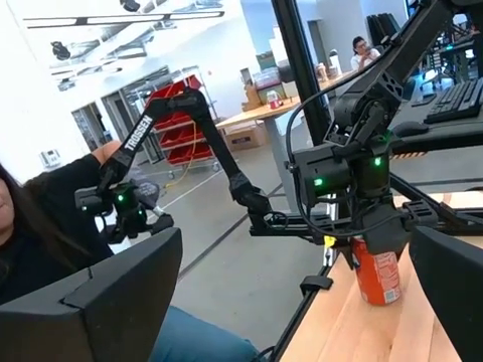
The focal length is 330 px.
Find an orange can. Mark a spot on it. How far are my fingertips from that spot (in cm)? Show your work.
Where the fingertips would meet: at (299, 238), depth ≈ 10.9 cm
Orange can: at (380, 274), depth ≈ 50.5 cm
Ahead = object depth - fingertip depth = 50.5 - 10.9 = 39.6 cm
Right of the fingertips ≈ 16.5 cm
Down from the fingertips ≈ 12.4 cm
Distance = √(ahead² + right² + down²) = √(39.6² + 16.5² + 12.4²) = 44.7 cm
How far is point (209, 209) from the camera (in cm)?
377.9
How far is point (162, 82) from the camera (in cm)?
512.2
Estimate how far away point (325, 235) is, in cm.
46.4
